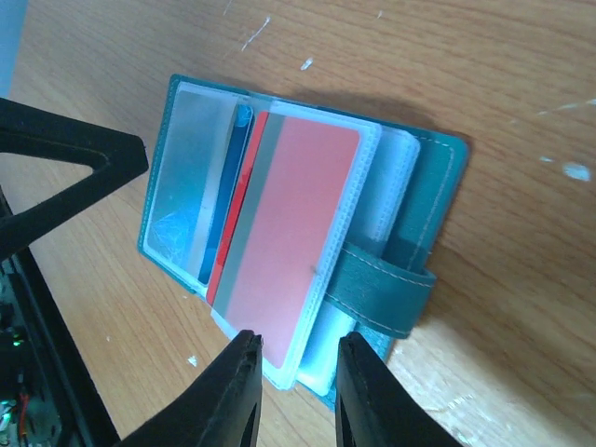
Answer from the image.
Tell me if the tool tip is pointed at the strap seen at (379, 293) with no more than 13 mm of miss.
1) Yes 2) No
2)
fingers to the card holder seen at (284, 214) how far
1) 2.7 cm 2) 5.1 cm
2)
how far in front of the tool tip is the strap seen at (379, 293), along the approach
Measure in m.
0.018 m.
